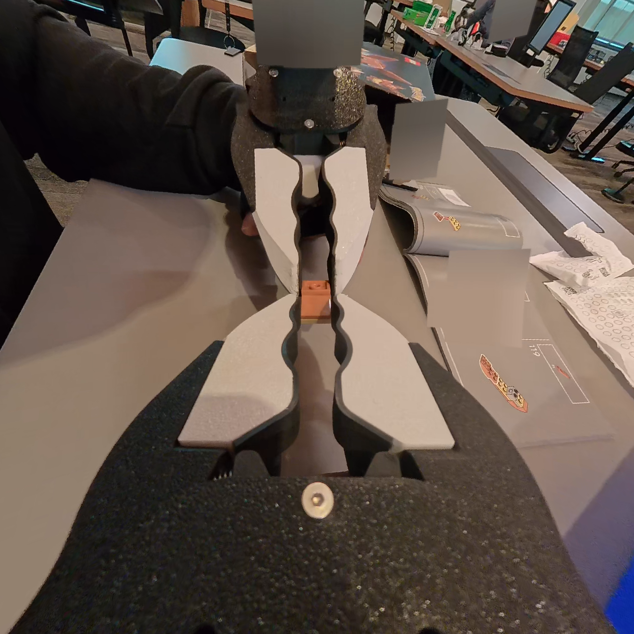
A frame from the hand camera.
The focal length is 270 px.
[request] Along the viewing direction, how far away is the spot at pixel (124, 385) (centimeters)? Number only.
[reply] 16.3
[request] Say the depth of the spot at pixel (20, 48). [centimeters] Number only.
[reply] 20.6
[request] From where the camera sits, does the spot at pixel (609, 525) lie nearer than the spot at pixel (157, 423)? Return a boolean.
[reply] false
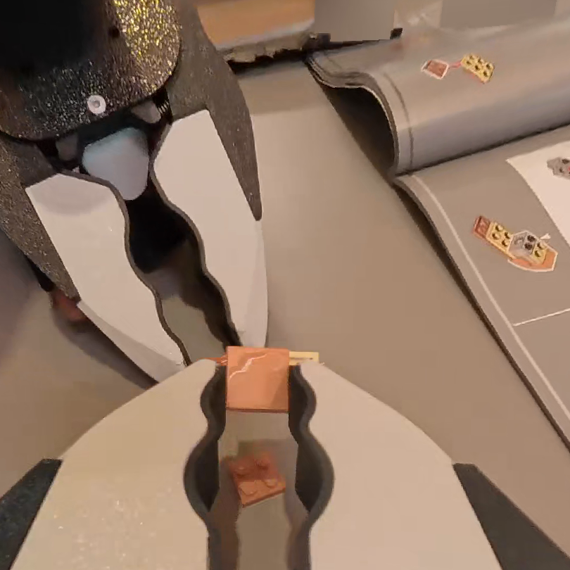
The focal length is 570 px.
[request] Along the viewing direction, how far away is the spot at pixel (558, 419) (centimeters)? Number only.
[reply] 19.0
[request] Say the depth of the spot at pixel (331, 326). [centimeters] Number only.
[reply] 23.5
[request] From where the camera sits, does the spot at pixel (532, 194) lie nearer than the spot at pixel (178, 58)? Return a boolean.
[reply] false
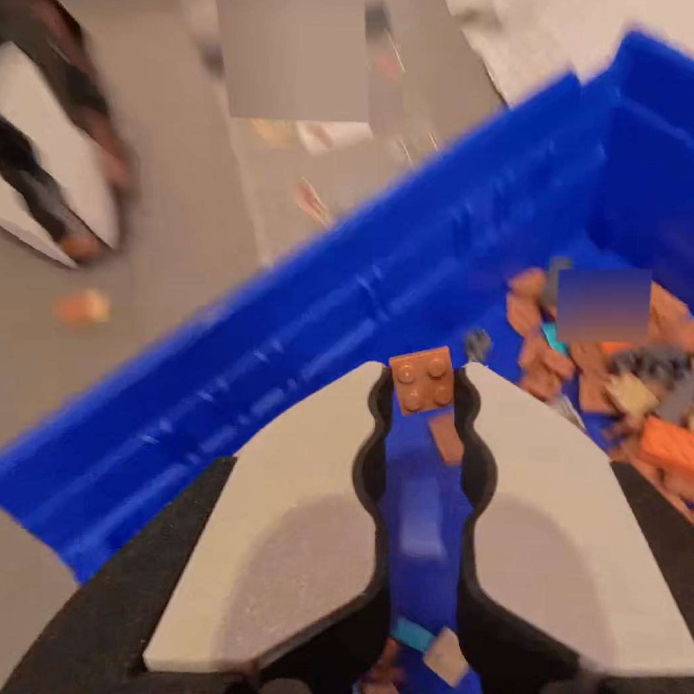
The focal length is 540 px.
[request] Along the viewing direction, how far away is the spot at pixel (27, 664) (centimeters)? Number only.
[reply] 6.4
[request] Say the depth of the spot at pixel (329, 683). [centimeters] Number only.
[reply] 6.9
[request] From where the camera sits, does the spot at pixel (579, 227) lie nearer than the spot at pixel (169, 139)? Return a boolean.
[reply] true
